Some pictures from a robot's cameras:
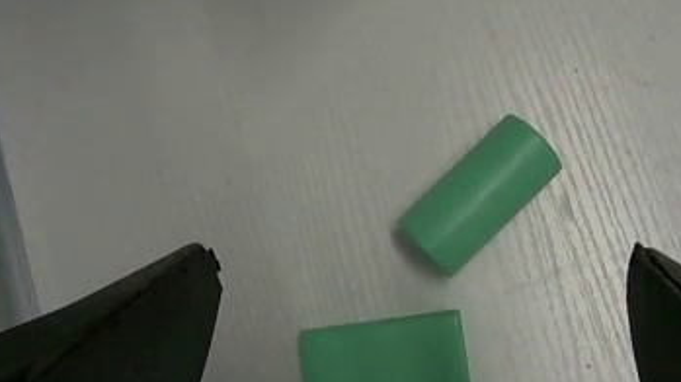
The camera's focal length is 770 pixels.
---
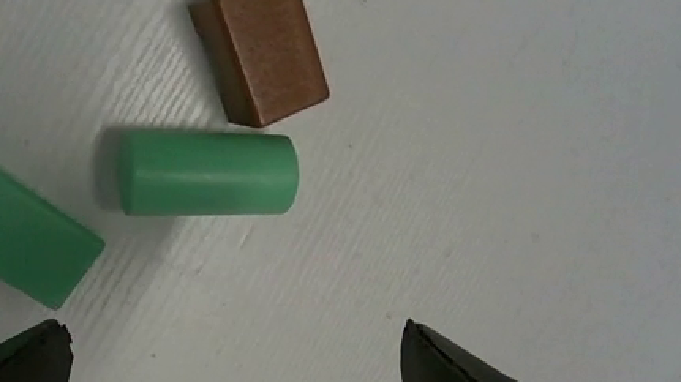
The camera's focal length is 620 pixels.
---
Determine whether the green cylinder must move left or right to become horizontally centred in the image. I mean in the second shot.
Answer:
right
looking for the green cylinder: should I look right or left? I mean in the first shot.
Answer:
right
